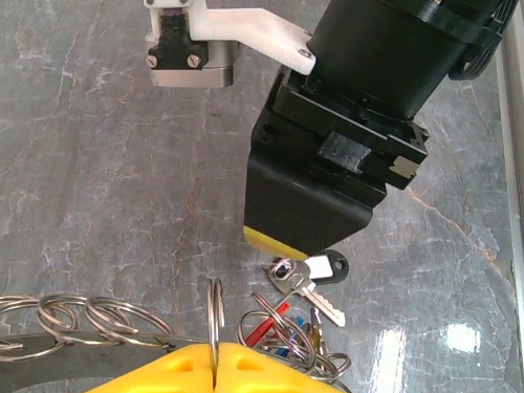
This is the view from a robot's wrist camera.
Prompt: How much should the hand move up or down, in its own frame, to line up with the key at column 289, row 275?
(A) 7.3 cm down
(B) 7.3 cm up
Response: (A)

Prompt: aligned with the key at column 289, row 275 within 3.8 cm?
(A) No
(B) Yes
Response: (A)

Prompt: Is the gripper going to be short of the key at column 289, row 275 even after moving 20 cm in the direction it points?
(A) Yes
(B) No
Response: (B)

